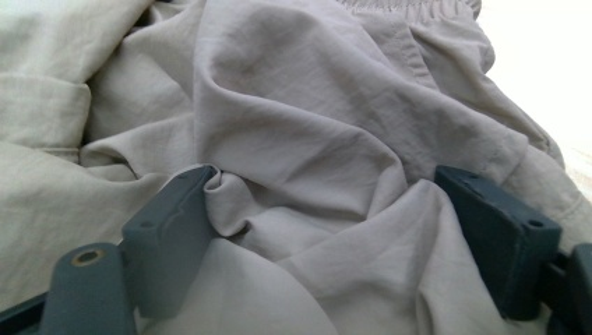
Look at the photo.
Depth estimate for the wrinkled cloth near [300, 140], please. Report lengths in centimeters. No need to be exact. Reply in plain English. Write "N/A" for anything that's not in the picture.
Close to 9 cm.
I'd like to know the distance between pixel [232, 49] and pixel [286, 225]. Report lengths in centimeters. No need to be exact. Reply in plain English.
They're about 6 cm apart.
